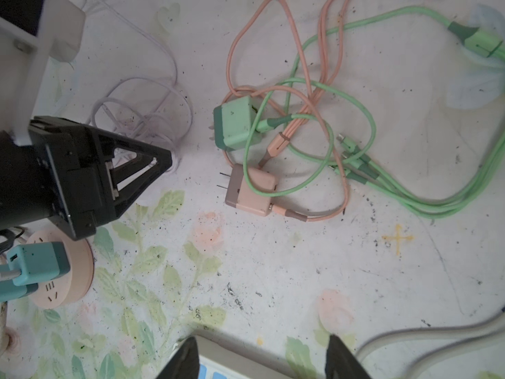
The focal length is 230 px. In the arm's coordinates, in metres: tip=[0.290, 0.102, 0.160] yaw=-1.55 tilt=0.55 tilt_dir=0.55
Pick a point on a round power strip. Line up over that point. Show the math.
Round power strip: pixel (66, 289)
Going straight down, the gripper lands at: (306, 268)
Error right in the picture ≈ -0.302 m
Error up in the picture ≈ -0.039 m
Picture right, in the arm's axes = (cos(yaw), sin(yaw)) = (cos(-1.55), sin(-1.55)) = (0.021, -1.000)
Picture up, in the arm's axes = (-sin(yaw), cos(yaw)) = (1.000, 0.021)
Move = error right × picture right + error up × picture up = -0.302 × (0.021, -1.000) + (-0.039) × (1.000, 0.021) = (-0.045, 0.301) m
Target = tip + move = (0.290, 0.102) + (-0.045, 0.301) = (0.245, 0.403) m
Distance to move = √((-0.045)² + 0.301²) = 0.304 m
Lined up to begin with (within 0.02 m)? 0.304 ≥ 0.02, so no
